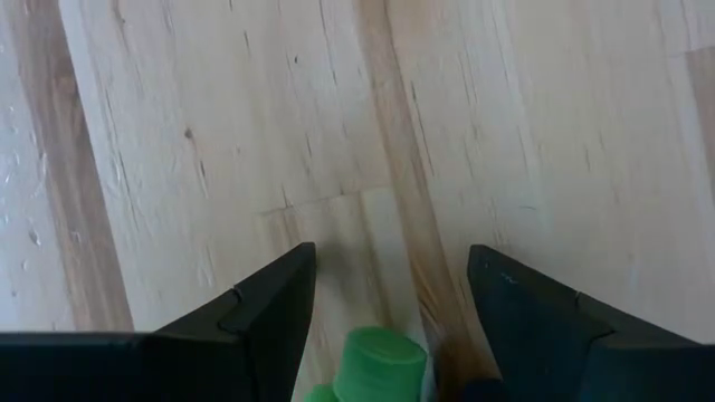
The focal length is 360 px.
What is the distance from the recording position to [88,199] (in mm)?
113

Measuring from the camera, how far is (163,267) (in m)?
0.11

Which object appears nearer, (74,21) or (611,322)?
(611,322)

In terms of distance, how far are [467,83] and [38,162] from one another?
136mm

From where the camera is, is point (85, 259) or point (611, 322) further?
point (85, 259)

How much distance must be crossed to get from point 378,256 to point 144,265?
7.3cm

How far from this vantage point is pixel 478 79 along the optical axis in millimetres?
110

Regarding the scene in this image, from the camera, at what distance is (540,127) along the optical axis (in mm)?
111

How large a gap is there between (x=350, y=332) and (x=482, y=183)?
0.06 metres

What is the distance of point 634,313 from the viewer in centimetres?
11.2

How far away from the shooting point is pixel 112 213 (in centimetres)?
11.3

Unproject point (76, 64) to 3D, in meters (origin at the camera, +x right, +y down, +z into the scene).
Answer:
(-0.088, -0.044, 0.111)

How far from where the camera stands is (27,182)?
113mm

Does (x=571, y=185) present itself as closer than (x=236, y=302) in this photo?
No

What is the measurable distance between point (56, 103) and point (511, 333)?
146mm

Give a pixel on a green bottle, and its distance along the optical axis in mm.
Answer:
[378,363], 95 mm

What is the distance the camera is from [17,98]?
112 mm

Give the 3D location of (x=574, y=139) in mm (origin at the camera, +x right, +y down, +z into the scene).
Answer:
(66, -20, 111)
